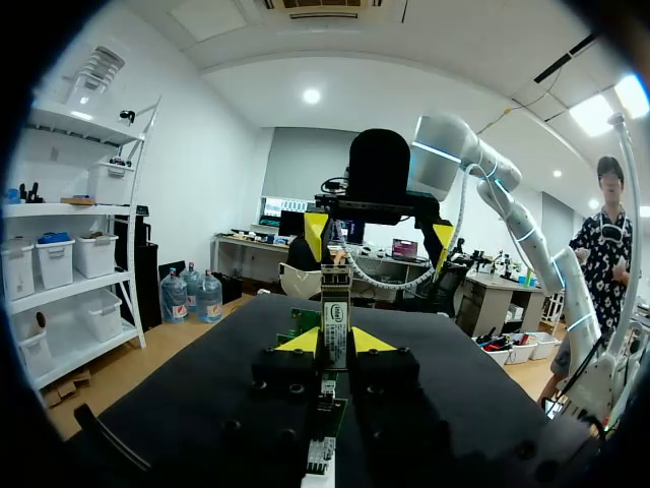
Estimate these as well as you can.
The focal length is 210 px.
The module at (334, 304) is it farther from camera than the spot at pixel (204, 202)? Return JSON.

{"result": false}

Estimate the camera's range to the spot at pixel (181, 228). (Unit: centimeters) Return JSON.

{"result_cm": 187.2}

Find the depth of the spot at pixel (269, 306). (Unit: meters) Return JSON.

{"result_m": 0.618}

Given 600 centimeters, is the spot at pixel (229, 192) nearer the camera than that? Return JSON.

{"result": true}

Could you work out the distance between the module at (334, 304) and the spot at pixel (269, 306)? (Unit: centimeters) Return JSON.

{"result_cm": 56.1}

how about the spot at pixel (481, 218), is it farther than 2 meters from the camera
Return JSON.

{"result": true}

